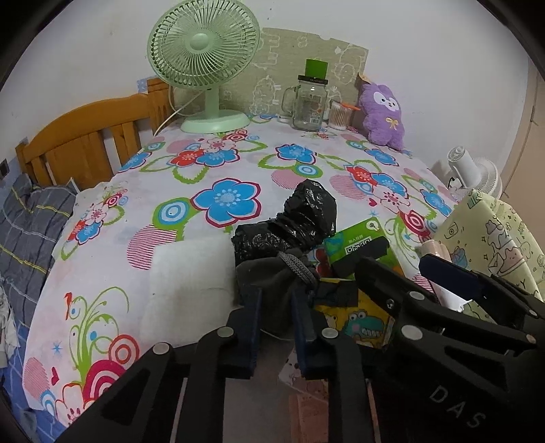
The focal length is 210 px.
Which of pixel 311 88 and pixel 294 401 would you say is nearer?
pixel 294 401

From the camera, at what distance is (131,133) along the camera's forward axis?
490 millimetres

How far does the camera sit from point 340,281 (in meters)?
0.122

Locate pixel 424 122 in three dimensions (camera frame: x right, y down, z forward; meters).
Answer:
(0.562, -0.432, 0.543)

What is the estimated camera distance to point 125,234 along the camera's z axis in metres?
0.189

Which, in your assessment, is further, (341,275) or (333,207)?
(333,207)

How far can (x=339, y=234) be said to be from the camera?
17.5 centimetres

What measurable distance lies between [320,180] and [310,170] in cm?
3.0

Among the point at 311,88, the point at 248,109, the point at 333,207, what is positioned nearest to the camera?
the point at 333,207

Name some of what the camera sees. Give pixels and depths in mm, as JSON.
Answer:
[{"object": "crumpled black plastic bag", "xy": [293, 220], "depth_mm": 182}, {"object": "flowered table", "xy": [239, 163], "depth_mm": 310}, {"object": "grey drawstring pouch", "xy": [268, 282], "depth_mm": 129}]

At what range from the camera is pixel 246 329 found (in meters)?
0.083

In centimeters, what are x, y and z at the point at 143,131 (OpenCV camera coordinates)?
(-42.3, -34.7, 51.4)

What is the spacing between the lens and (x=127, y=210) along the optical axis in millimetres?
215

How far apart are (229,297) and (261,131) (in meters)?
0.399

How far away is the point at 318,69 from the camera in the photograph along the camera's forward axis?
355 millimetres

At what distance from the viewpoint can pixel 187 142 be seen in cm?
36.4

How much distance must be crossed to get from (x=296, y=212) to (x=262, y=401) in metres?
0.152

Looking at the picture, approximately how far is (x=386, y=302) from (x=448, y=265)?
0.077 meters
